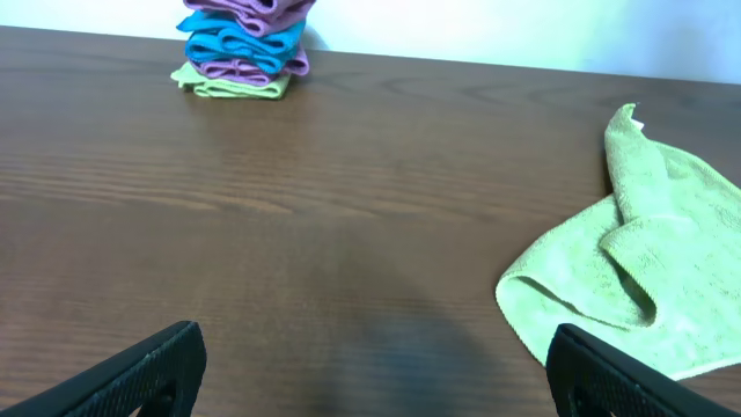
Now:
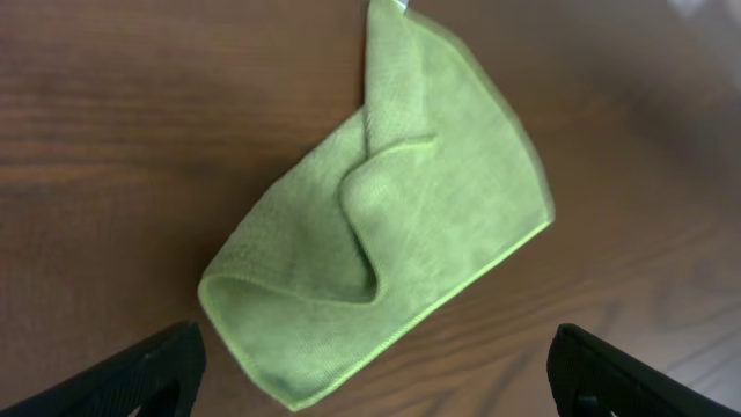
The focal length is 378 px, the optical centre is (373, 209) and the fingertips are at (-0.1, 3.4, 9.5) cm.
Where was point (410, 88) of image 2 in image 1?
[658, 179]
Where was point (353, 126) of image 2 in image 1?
[606, 203]
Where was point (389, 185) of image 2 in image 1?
[653, 241]
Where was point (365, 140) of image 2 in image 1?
[618, 214]
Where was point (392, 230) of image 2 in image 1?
[662, 272]
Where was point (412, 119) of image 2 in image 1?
[663, 202]
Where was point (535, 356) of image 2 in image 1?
out of view
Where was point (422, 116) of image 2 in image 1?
[670, 205]
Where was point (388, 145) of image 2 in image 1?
[644, 215]
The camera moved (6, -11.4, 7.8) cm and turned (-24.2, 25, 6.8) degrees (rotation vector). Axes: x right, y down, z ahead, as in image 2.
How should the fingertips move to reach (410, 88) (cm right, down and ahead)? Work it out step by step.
Same point in image 1: (658, 179)
Lens distortion: small
Corrected for the turn = (658, 179) rotated by (24.2, -25, -6.8) degrees = (459, 1)
Shift in y = 1 - 88 = -87 px
Pixels from centre = 1 - 209 = -208 px
Depth = (focal length × move down - pixels from centre × move ahead) / shift = (378 × (-11.4) - (-208) × 7.8) / (-87) = (-4309.2 - (-1622.4)) / (-87) = -2686.8 / (-87) = 30.9 cm
Right of the camera = (x - centre x) × depth / focal length = (410 - 373) × 30.9 / 378 = 3.0 cm
Down from the camera = (y - centre y) × depth / focal length = (88 - 209) × 30.9 / 378 = -9.9 cm
From the fingertips = (right, down, depth) - fingertips = (3.0, -9.9, 30.9) - (-0.1, 3.4, 9.5) = (3.1, -13.3, 21.4) cm
Would the fingertips close on that exact spot? no
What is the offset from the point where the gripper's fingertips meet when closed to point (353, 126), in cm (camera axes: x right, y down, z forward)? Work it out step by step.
Same point in image 1: (606, 203)
Lens distortion: small
Corrected for the turn = (606, 203) rotated by (24.2, -25, -6.8) degrees = (417, 26)
Shift in y = 26 - 126 = -100 px
Pixels from centre = 26 - 209 = -183 px
Depth = (focal length × move down - pixels from centre × move ahead) / shift = (378 × (-11.4) - (-183) × 7.8) / (-100) = (-4309.2 - (-1427.4)) / (-100) = -2881.8 / (-100) = 28.8 cm
Right of the camera = (x - centre x) × depth / focal length = (353 - 373) × 28.8 / 378 = -1.5 cm
Down from the camera = (y - centre y) × depth / focal length = (126 - 209) × 28.8 / 378 = -6.3 cm
From the fingertips = (right, down, depth) - fingertips = (-1.5, -6.3, 28.8) - (-0.1, 3.4, 9.5) = (-1.4, -9.7, 19.3) cm
Would the fingertips close on that exact spot? no
